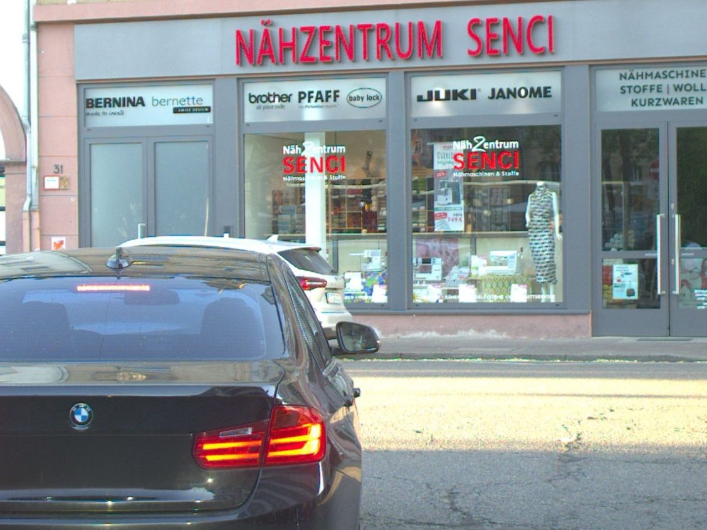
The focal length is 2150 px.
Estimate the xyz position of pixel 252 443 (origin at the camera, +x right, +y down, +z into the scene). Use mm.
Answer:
(-320, 562, 6794)

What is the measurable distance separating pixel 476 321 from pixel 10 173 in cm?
727

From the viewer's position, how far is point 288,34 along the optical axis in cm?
2903

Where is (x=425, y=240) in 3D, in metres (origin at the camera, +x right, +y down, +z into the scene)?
(0.97, -0.32, 28.64)

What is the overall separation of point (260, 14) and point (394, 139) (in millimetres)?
3902

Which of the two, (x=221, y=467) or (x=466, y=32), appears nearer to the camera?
(x=221, y=467)

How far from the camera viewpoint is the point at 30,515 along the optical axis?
22.2ft

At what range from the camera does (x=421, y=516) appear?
423 inches

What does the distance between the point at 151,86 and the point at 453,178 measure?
4438mm

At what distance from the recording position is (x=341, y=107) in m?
29.1

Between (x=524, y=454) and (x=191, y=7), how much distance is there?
17.1m

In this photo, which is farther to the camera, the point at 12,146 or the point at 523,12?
the point at 12,146

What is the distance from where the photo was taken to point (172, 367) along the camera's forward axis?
702cm

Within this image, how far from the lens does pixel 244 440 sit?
22.2 ft

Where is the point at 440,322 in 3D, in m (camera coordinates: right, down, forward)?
(1.15, 0.76, 28.53)

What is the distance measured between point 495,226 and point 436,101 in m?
3.25

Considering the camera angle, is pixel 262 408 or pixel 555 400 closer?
pixel 262 408

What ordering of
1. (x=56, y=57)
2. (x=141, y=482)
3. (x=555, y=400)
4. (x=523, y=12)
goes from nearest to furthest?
(x=141, y=482)
(x=555, y=400)
(x=523, y=12)
(x=56, y=57)

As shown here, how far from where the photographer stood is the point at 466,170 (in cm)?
2921

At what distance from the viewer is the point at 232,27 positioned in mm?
29333

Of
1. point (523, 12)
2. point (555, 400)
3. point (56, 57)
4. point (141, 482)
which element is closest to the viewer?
point (141, 482)

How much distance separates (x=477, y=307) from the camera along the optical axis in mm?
28414

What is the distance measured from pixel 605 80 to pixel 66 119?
769 cm
